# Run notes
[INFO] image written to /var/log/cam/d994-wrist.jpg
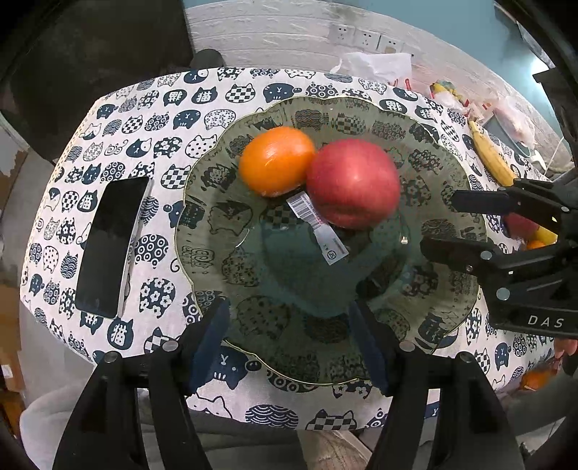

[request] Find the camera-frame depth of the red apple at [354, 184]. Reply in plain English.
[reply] I'd estimate 13 centimeters.
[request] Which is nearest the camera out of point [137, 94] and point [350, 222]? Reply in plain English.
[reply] Point [350, 222] is closer to the camera.
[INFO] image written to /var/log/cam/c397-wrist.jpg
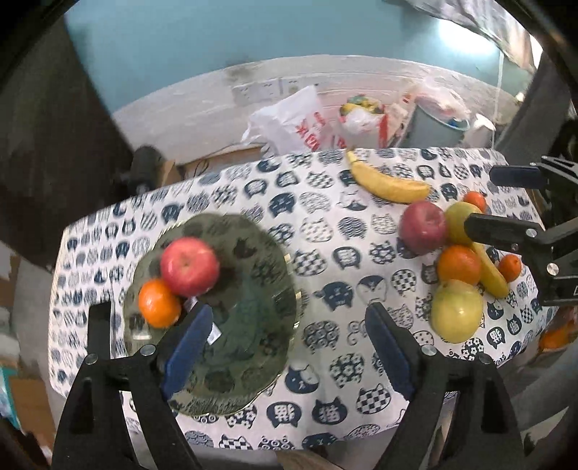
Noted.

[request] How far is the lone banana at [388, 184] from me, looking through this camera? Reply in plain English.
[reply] The lone banana at [388, 184] sits about 29 centimeters away.
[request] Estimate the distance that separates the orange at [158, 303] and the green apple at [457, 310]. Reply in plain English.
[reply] Roughly 34 centimeters.
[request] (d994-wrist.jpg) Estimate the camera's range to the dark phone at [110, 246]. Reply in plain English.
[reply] About 18 centimeters from the camera.
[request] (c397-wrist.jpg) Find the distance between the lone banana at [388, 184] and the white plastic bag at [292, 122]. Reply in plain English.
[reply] Close to 47 centimeters.
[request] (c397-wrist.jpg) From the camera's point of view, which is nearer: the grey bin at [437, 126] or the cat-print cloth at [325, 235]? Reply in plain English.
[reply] Closer: the cat-print cloth
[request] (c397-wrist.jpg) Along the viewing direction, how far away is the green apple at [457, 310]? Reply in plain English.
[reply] Depth: 18 centimeters.
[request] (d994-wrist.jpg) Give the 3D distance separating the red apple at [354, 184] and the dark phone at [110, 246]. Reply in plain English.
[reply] Best guess: 23 centimeters.
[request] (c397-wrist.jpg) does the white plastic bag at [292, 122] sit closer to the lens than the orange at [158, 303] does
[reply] No
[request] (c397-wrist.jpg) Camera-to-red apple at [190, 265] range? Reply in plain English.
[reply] 23 centimeters.
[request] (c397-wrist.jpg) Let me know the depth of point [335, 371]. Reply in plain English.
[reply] Approximately 20 centimeters.
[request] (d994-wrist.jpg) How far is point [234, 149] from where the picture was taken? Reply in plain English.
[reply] About 19 centimeters.
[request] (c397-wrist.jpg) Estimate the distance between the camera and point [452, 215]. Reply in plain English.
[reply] 24 centimeters from the camera.
